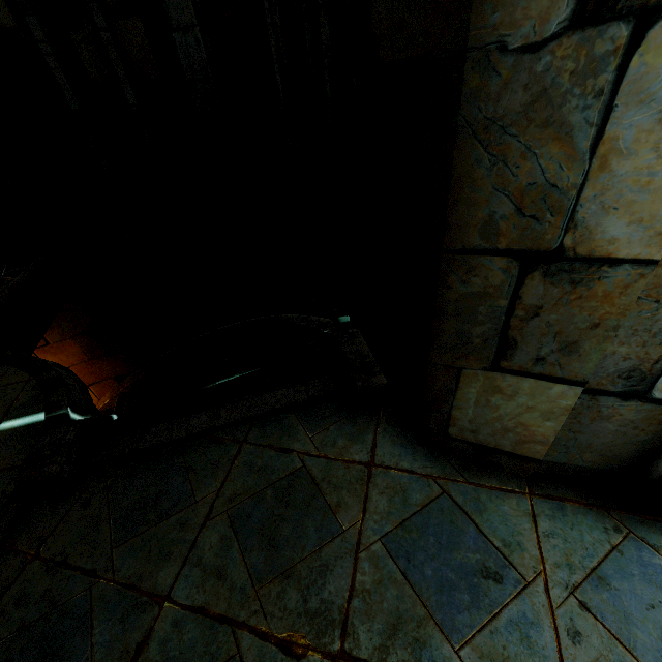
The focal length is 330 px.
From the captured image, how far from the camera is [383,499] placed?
2.02 m

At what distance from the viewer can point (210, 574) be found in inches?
71.4

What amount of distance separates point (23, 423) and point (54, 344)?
15.5 feet

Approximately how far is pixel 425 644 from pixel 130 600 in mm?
1518

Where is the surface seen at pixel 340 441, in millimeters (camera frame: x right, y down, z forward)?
(70, 783, 2352)

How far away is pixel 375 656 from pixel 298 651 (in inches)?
14.1

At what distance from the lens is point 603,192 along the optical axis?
102 centimetres

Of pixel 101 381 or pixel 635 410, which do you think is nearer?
pixel 635 410

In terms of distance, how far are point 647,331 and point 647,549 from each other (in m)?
1.29

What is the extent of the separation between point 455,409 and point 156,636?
75.5 inches

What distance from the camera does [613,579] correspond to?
162cm

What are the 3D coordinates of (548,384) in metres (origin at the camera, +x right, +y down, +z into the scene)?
(1.01, 0.25, 1.54)

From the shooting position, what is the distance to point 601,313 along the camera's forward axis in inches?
49.3

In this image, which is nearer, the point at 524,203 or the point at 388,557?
the point at 524,203

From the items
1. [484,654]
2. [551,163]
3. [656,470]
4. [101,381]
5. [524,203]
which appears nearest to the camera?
[551,163]

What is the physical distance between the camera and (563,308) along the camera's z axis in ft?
4.25

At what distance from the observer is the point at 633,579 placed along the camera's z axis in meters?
1.61

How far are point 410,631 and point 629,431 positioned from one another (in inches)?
55.4

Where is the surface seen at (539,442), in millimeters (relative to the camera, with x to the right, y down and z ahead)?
(1135, 605, 1802)

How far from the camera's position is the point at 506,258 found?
4.12ft

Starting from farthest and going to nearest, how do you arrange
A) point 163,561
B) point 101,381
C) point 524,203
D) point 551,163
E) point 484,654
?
1. point 101,381
2. point 163,561
3. point 484,654
4. point 524,203
5. point 551,163

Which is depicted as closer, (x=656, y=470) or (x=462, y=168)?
(x=462, y=168)

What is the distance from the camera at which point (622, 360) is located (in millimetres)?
1346
